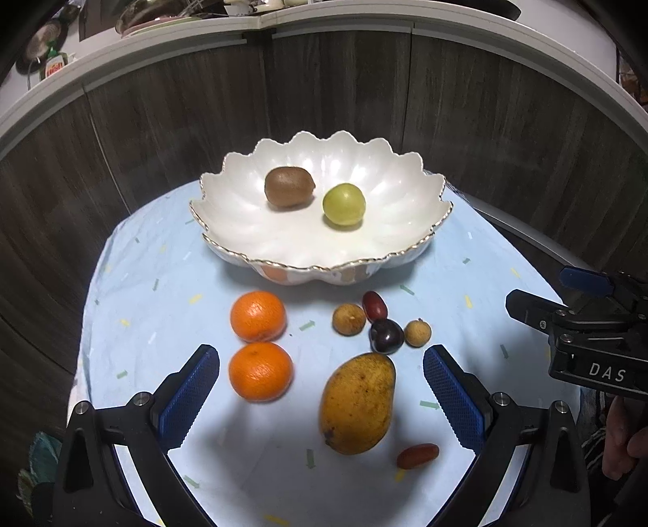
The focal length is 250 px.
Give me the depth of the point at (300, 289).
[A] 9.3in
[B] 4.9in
[A]
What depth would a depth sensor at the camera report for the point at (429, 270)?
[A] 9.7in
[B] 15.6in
[A]
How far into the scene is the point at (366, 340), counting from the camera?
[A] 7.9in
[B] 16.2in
[A]
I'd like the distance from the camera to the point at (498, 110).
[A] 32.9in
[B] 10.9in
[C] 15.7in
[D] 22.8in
[B]
